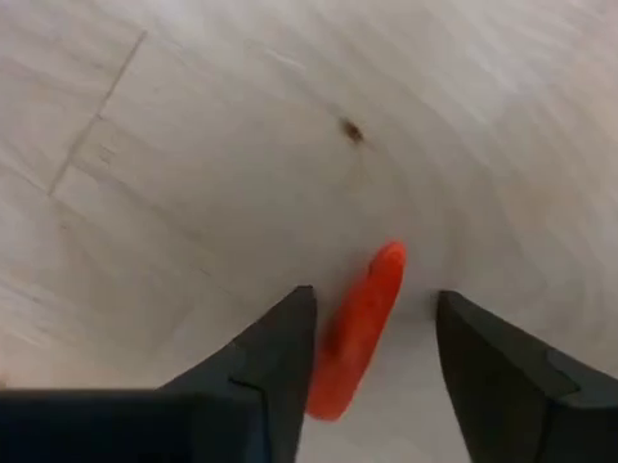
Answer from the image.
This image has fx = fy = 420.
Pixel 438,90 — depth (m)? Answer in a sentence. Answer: The distance from the camera to pixel 438,90 is 0.085 metres.
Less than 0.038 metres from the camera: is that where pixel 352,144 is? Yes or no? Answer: no
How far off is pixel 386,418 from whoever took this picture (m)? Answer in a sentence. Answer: The distance between the lens and pixel 386,418 is 0.122 metres.
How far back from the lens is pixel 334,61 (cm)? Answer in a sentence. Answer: The range from the camera to pixel 334,61 is 8.5 centimetres.
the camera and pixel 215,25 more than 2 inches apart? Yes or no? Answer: yes
